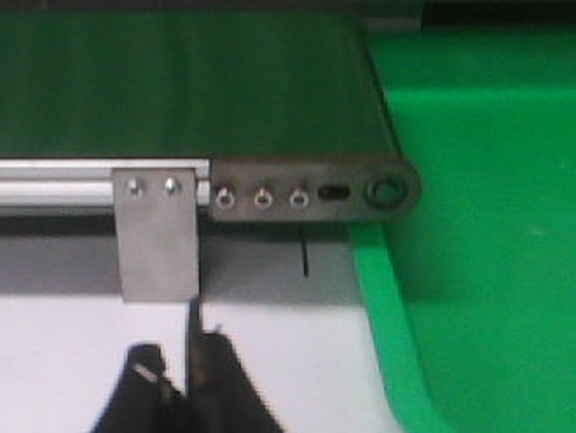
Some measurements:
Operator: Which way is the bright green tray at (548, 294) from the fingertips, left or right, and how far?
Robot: Right: 15.8 centimeters.
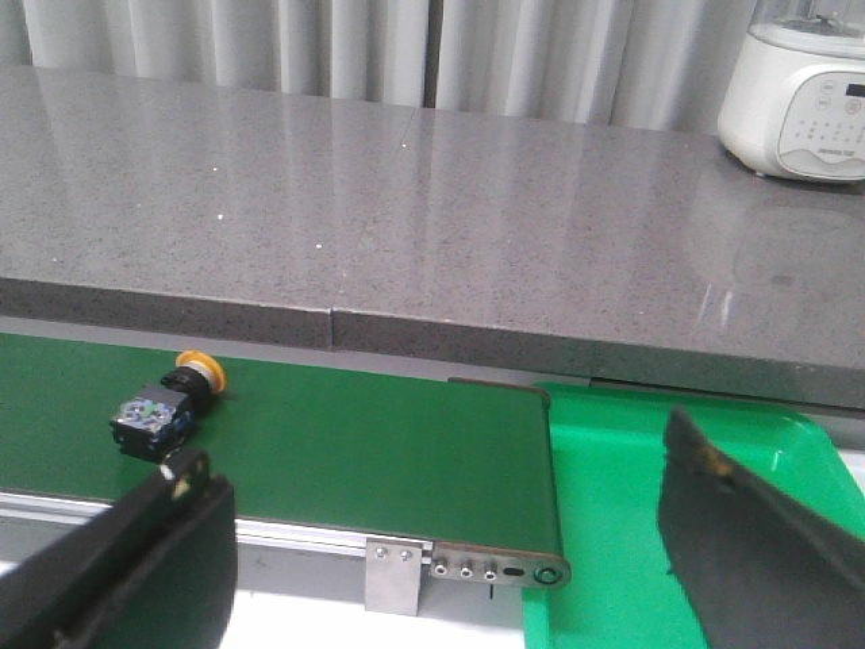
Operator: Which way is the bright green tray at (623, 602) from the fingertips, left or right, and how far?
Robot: Right: 12.5 centimeters.
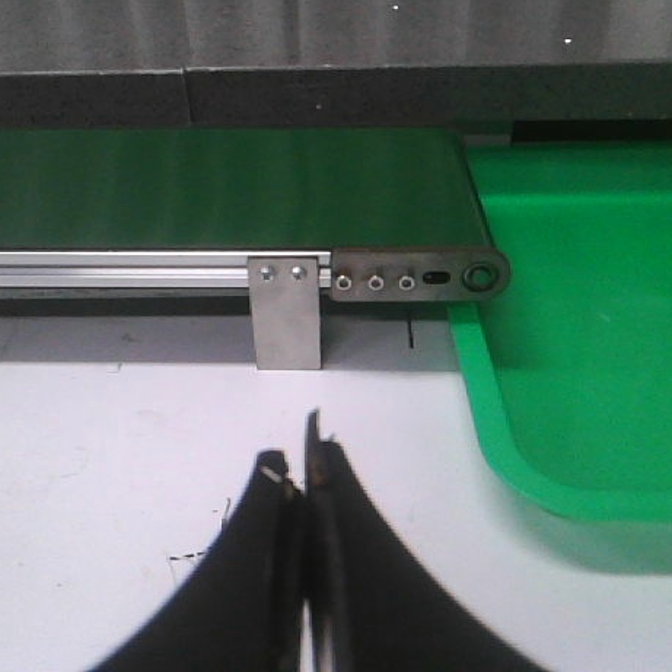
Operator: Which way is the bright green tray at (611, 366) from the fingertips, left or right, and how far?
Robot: Right: 15.7 centimeters.
